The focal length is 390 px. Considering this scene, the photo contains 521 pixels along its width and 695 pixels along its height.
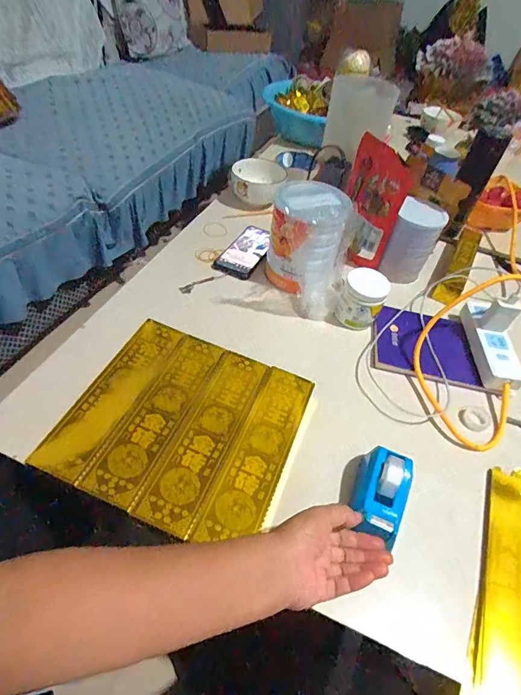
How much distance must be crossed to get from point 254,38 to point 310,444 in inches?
87.13

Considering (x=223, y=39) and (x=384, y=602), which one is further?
(x=223, y=39)

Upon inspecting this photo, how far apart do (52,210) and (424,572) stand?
3.894 ft

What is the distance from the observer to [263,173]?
2.999 feet

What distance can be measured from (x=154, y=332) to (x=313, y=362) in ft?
0.840

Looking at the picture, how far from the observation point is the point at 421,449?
54.3 cm

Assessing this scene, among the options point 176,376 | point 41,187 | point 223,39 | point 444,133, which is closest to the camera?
point 176,376

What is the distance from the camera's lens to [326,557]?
399mm

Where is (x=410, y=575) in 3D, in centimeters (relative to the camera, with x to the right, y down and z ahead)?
(17.9, 27.2, 45.9)

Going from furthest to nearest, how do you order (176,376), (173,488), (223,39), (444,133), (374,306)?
(223,39) > (444,133) > (374,306) > (176,376) > (173,488)

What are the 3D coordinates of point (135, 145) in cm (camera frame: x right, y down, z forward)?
(-41.0, -66.3, 126.4)

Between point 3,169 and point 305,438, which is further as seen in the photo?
point 3,169

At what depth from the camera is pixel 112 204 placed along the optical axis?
120.2cm

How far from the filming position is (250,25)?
196.5 cm

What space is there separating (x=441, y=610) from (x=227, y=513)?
260 millimetres

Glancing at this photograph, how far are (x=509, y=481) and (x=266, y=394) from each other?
1.111 ft

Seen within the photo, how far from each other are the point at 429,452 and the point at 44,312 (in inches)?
43.92

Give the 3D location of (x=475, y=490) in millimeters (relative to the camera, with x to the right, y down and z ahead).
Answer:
(277, 185, 497)

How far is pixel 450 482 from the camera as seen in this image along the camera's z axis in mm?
510

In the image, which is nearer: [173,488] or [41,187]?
[173,488]

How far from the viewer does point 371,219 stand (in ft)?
2.393

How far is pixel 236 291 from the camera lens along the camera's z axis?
719mm

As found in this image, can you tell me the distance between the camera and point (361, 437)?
55.7cm
